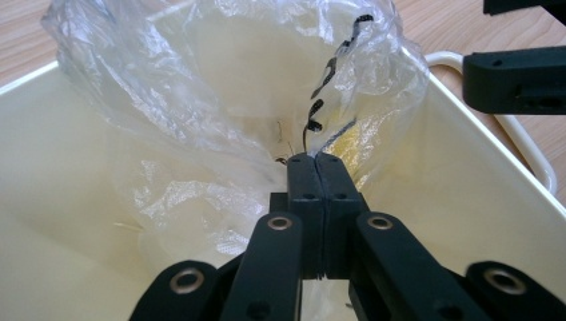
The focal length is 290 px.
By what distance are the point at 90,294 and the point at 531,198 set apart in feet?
0.804

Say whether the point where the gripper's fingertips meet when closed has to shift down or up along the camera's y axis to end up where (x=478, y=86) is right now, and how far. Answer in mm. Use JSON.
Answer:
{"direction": "up", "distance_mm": 35}

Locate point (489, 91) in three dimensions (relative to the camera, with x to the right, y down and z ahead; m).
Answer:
(0.075, -0.025, 0.104)

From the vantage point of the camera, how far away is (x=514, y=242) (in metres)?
0.101

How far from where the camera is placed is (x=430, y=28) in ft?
0.974

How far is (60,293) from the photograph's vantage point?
0.182 metres

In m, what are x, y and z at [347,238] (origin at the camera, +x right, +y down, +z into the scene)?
(0.018, 0.022, 0.081)

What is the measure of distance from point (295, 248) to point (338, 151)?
7.4cm

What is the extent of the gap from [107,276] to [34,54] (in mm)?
214

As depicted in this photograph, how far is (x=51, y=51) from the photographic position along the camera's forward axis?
26.2cm

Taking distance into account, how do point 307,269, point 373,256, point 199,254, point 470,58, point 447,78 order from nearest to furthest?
1. point 373,256
2. point 307,269
3. point 470,58
4. point 199,254
5. point 447,78

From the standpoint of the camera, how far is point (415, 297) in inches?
1.96

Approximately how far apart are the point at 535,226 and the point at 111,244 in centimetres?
22.6

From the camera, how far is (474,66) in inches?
3.99

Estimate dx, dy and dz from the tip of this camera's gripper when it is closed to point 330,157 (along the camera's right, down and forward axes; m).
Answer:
(0.009, -0.009, 0.001)

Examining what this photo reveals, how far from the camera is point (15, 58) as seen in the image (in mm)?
258

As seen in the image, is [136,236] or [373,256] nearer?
[373,256]

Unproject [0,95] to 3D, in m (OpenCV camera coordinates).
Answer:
(-0.093, -0.021, 0.095)

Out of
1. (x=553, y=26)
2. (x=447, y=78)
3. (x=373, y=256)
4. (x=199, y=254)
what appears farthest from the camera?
(x=553, y=26)

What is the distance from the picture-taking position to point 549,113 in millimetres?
102

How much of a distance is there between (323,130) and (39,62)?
278 millimetres

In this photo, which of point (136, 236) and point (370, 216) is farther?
point (136, 236)

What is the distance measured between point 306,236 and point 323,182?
0.72 inches

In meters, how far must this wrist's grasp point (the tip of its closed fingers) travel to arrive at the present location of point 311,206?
0.033

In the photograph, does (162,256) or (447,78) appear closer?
(162,256)

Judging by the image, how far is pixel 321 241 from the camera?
0.270 ft

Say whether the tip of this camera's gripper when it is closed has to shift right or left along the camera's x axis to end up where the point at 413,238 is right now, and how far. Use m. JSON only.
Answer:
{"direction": "right", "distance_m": 0.020}
